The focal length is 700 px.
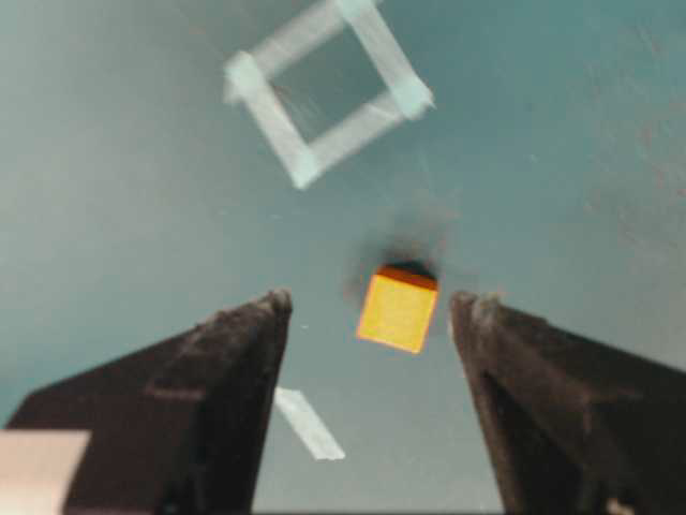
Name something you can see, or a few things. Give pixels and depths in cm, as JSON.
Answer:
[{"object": "orange block", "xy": [399, 309], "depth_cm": 27.9}, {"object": "bench", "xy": [558, 161], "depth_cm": 28.0}]

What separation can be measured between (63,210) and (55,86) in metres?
0.056

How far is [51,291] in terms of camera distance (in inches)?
13.08

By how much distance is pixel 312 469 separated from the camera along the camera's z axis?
0.328 meters

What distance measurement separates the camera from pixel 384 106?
0.287 m

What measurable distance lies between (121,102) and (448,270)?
0.161 meters

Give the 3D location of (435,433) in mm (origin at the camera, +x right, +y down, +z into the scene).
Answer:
(44, 74, 313)

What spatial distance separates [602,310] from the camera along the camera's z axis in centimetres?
29.0

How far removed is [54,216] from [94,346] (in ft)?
0.211

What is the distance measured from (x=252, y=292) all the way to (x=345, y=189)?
0.063m

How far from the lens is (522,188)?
28.5 centimetres

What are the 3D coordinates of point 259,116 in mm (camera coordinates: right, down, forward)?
(-33, -65, 296)

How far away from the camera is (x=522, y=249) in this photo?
29.0 cm

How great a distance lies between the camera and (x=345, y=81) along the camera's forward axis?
286 mm

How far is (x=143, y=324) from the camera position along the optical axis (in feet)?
1.073
